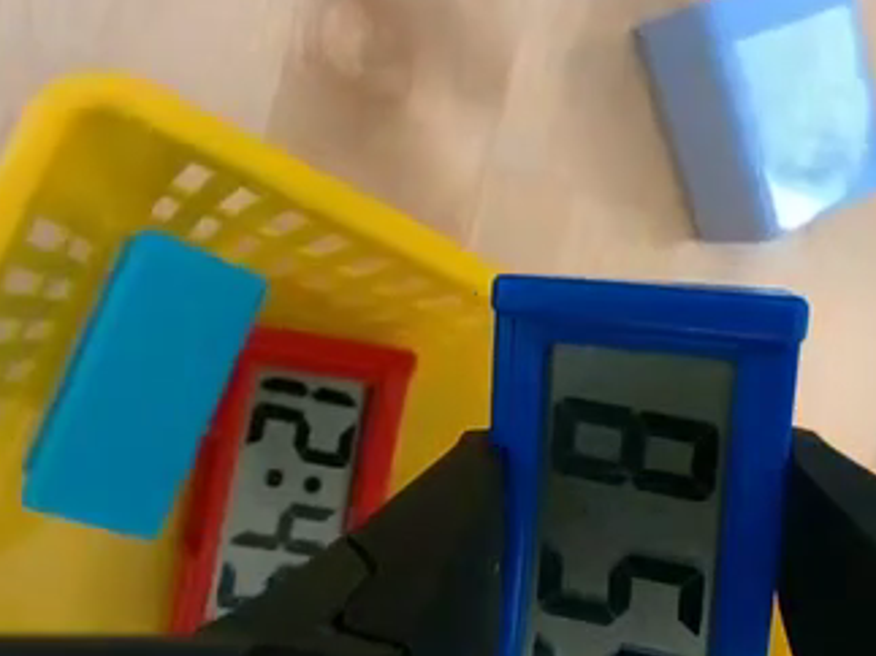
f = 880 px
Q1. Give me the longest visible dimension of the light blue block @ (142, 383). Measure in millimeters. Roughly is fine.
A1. 36 mm

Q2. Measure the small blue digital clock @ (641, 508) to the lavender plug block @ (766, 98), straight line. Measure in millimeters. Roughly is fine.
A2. 134 mm

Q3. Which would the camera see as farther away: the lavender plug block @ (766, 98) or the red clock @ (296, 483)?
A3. the lavender plug block

